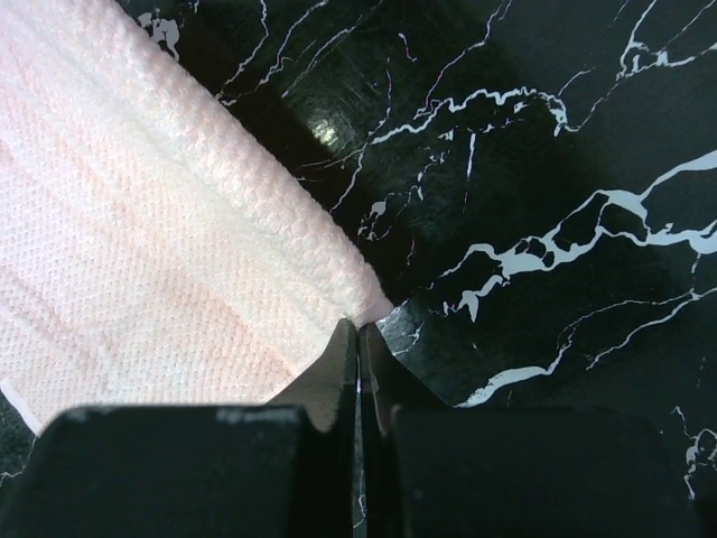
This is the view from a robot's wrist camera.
Q1. Taking depth into account, what's the distance between the point at x=612, y=378 and the point at x=282, y=201?
A1. Measured in 3D, the distance from the point at x=612, y=378 to the point at x=282, y=201 is 148 millimeters.

Q2. Compute the norm of the vector from the point at x=371, y=252 to the point at x=514, y=159.
A2. Taking depth into account, the point at x=371, y=252 and the point at x=514, y=159 are 71 millimeters apart.

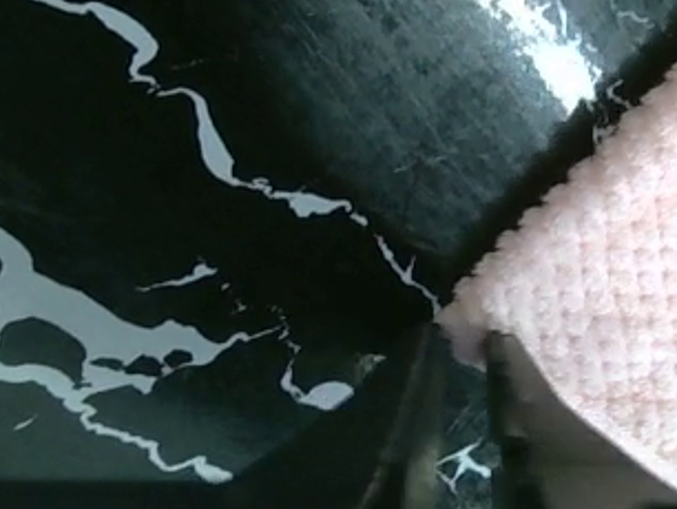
Q3. Taking depth into account, what's the distance between the point at x=483, y=43 and the point at x=169, y=60?
A3. Measured in 3D, the distance from the point at x=483, y=43 to the point at x=169, y=60 is 46 millimeters.

Q4. Compute the norm of the vector from the point at x=140, y=198 to the point at x=620, y=116.
A4. Taking depth into account, the point at x=140, y=198 and the point at x=620, y=116 are 77 millimeters apart.

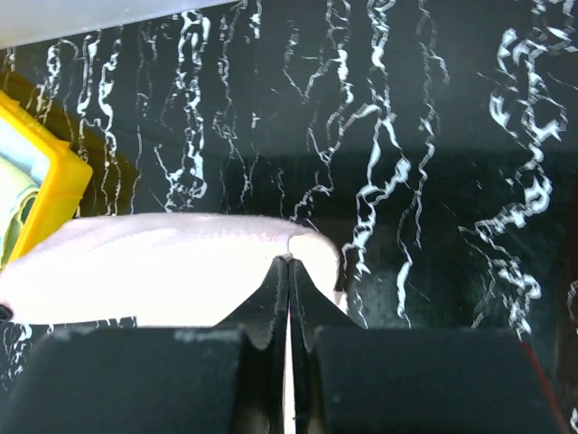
Q5. Taking depth into account, what's the distance between the point at x=494, y=63 and the point at x=374, y=31?
A5. Measured in 3D, the distance from the point at x=494, y=63 to the point at x=374, y=31 is 108 millimeters.

Q6. Compute the norm of the vector from the point at x=547, y=224 to the point at x=416, y=247.
A6. Taking depth into account, the point at x=547, y=224 and the point at x=416, y=247 are 100 millimeters apart.

